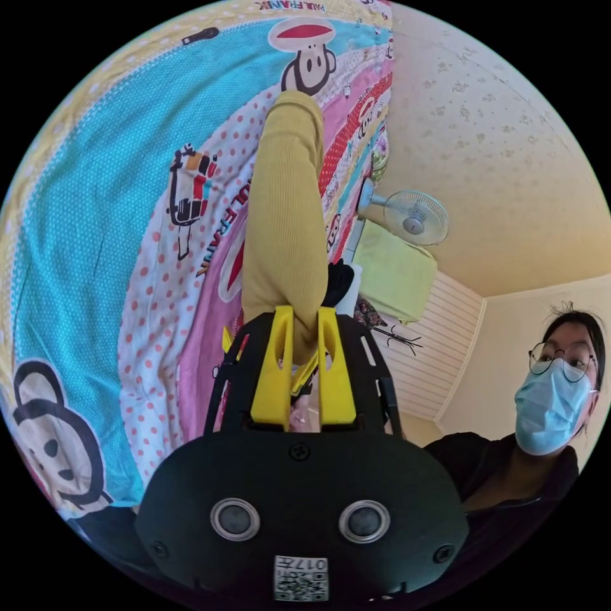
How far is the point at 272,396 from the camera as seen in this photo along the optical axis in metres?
0.07

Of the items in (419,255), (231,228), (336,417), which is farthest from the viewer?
(419,255)

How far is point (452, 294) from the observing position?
1900mm

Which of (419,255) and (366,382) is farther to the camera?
(419,255)

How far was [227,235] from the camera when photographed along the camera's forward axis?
7.87 inches

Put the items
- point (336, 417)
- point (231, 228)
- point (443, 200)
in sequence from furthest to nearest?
1. point (443, 200)
2. point (231, 228)
3. point (336, 417)

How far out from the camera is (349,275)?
654 mm

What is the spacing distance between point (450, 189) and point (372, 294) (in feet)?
4.23

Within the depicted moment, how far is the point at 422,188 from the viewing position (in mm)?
1063

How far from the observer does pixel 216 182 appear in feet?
0.47

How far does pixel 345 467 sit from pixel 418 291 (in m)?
2.24

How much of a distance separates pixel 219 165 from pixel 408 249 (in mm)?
2213

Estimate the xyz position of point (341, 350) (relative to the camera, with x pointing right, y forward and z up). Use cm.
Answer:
(1.6, 9.0, -2.0)

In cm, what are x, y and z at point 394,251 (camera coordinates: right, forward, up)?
(97.2, 186.0, 69.0)

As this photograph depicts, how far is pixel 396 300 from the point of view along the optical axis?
1.88 m

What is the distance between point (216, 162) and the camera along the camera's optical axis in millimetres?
129

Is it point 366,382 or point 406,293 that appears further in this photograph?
point 406,293

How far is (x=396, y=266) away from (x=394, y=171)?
1.06 m

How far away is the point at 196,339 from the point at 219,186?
0.19 metres

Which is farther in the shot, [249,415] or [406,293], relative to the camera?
[406,293]

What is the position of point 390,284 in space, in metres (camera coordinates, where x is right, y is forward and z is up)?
(0.904, 1.876, 0.301)

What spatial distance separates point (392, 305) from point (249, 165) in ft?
6.51

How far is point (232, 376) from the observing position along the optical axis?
7.4cm
